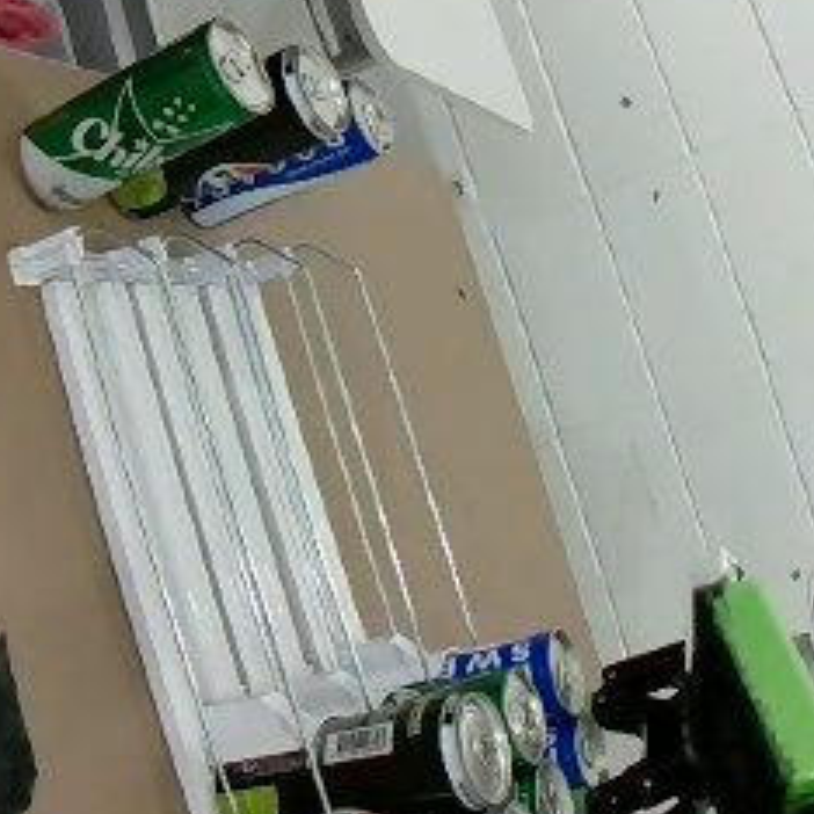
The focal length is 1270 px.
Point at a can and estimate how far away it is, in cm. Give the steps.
Position in the image: (206, 85)
Endpoints: (120, 76), (165, 162)
Apparent size = sqrt((165 - 120)^2 + (162 - 76)^2) = 97 px
Actual size ≈ 4.7 cm
Distance from the camera = focal length * actual size / apparent size = 1270 * 4.7 / 97 = 61.5 cm
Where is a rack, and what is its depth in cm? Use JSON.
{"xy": [231, 373], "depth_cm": 73.2}
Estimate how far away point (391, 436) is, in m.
0.916
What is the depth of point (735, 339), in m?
2.060
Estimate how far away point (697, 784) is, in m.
0.636
